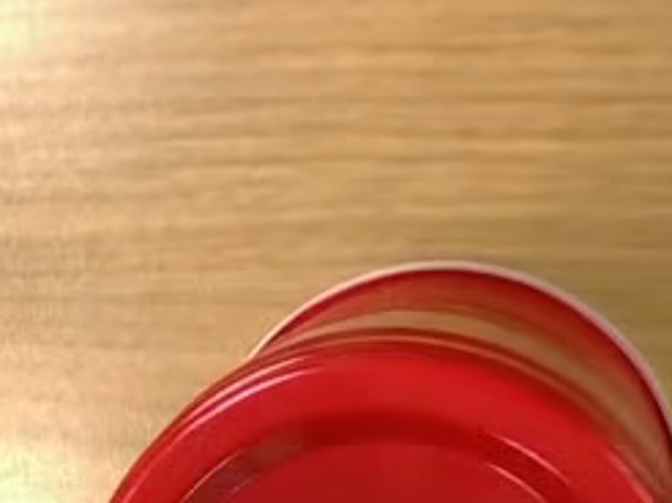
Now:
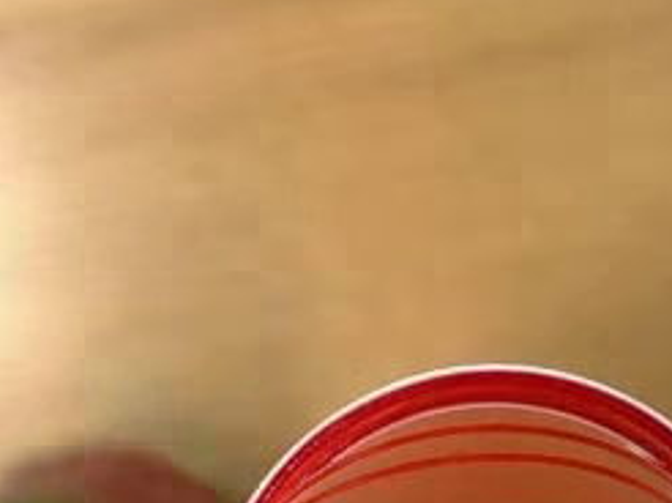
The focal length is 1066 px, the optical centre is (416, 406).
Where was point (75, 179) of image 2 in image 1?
out of view
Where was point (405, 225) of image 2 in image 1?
out of view
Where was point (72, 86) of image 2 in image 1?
out of view
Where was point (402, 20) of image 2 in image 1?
out of view
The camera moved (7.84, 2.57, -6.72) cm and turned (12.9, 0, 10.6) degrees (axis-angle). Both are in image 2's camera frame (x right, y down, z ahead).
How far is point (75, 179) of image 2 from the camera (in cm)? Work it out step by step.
Same point in image 1: out of view, so can't triangulate
Estimated depth ≈ 29.0 cm
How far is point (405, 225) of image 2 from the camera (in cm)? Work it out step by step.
Same point in image 1: out of view, so can't triangulate
Estimated depth ≈ 28.0 cm
